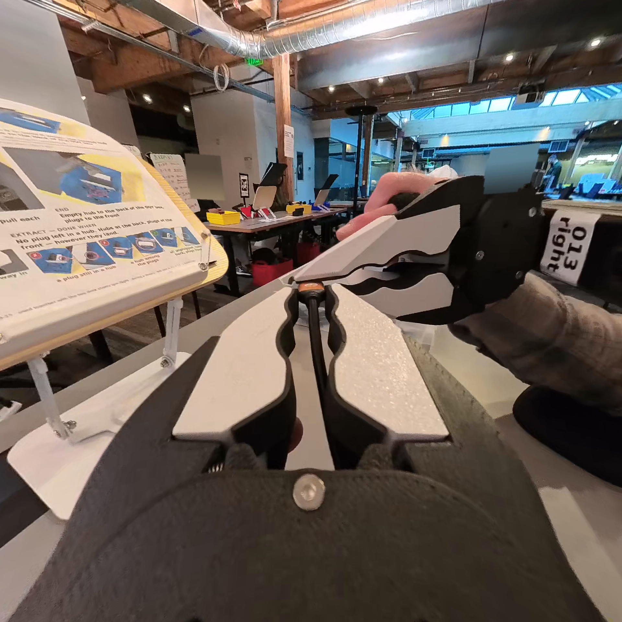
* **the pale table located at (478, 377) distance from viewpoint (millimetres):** 404
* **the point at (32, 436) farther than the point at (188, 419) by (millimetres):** 242
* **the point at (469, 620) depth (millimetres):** 36
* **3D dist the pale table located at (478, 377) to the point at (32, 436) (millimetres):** 597
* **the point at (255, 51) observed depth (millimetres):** 3543
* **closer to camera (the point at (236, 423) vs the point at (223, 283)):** point at (236, 423)
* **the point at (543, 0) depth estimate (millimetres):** 2676
